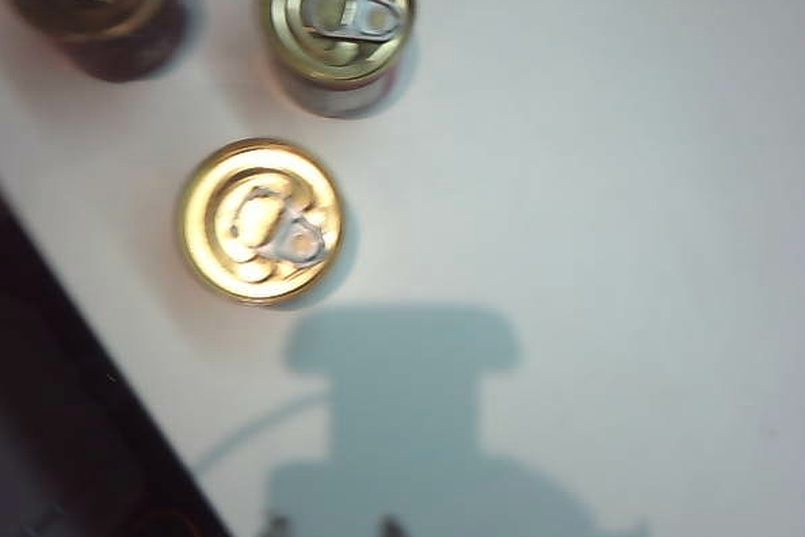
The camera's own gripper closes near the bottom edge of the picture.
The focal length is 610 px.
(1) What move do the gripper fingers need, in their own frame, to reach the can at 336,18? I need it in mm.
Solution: left 15, then up 49, then forward 163
